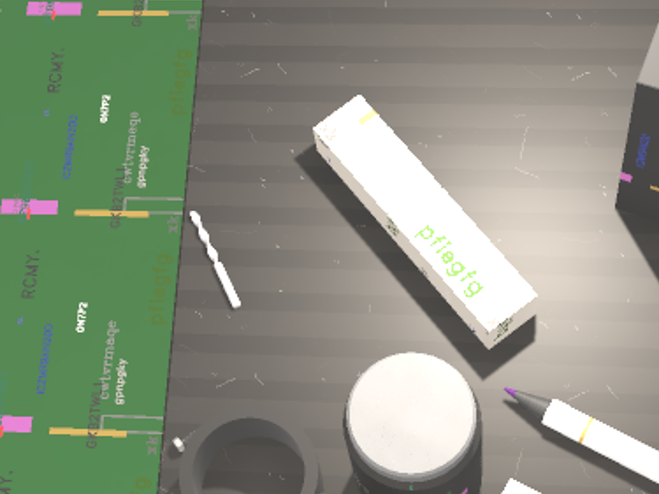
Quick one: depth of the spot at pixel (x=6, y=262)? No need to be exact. Approximately 2.1 m.
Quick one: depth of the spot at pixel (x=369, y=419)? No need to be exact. Approximately 1.1 m.
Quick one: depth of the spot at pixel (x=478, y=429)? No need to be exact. Approximately 1.1 m.
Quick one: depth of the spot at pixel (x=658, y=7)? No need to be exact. Approximately 1.4 m.
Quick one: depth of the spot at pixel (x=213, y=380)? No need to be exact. Approximately 1.3 m.
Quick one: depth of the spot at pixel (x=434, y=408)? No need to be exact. Approximately 1.1 m.
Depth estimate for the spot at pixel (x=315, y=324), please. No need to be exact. Approximately 1.3 m.
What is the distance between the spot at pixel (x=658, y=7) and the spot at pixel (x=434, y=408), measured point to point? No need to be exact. Approximately 0.4 m.
